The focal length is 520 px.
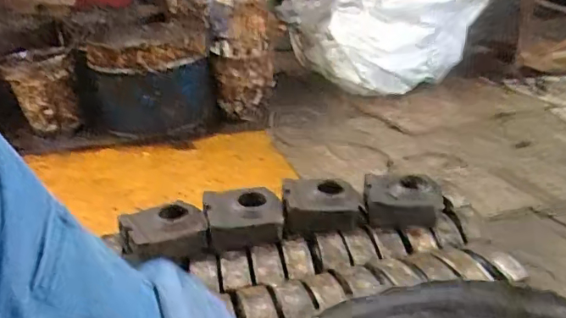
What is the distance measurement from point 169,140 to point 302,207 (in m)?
1.440

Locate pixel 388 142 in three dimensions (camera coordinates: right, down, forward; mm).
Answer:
(467, -73, 2300)

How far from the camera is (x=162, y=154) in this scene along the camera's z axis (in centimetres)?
231.6

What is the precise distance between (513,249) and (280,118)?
49.60 inches

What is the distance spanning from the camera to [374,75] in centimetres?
290.0

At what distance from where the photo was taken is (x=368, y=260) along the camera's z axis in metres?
1.241

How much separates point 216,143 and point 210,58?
461 mm

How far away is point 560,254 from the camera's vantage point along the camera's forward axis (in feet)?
4.896

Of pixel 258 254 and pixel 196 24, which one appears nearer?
pixel 258 254

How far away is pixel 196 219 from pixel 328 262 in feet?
1.138

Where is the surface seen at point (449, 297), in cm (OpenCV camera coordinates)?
(23.5, 19.5, 73.2)

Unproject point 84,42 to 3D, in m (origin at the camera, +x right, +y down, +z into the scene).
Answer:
(-1.001, -0.587, 2.615)

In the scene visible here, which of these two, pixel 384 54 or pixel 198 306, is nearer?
pixel 198 306

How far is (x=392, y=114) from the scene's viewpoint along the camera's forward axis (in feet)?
8.882

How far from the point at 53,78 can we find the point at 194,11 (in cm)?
78.4

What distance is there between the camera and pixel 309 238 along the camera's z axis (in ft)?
4.365

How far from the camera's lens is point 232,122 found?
106.70 inches

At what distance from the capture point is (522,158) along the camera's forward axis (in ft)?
6.908

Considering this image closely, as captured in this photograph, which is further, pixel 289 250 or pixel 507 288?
pixel 289 250

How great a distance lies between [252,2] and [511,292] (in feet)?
7.922

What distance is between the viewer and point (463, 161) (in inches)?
84.78

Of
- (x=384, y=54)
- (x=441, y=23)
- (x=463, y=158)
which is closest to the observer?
(x=463, y=158)

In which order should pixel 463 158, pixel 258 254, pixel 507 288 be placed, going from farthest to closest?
pixel 463 158 > pixel 258 254 > pixel 507 288
